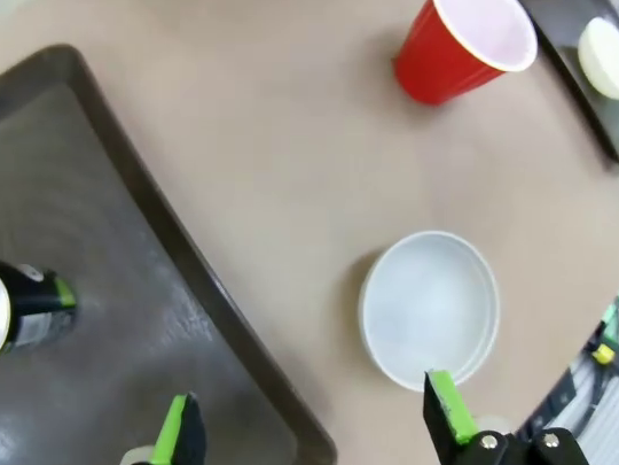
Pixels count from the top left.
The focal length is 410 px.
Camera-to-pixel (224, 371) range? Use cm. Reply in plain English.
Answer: From the look of it, pixel (224, 371) is 28.7 cm from the camera.
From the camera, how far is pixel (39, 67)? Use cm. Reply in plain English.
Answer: Pixel (39, 67) has a depth from the camera of 24.5 cm.
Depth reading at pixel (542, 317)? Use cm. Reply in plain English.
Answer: From the viewpoint of this photo, pixel (542, 317) is 39.4 cm away.
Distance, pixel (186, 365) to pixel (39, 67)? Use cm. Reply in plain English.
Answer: Straight-line distance, pixel (186, 365) to pixel (39, 67): 24.9 cm.
